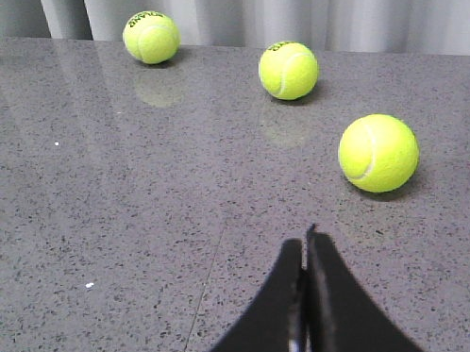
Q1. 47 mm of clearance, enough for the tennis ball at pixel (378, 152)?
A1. Nope

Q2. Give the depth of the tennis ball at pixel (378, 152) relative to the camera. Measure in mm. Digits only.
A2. 368

